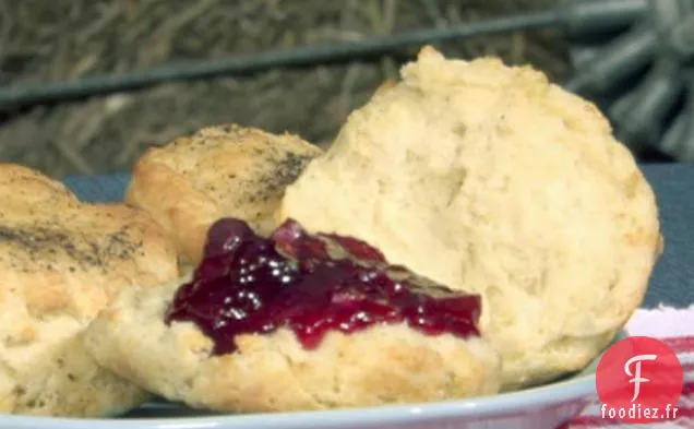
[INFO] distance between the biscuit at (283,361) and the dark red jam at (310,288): 0.7 inches.
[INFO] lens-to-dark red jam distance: 12.1 inches.
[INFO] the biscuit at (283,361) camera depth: 11.6 inches.
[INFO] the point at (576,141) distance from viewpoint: 13.5 inches.
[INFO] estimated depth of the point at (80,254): 13.2 inches.
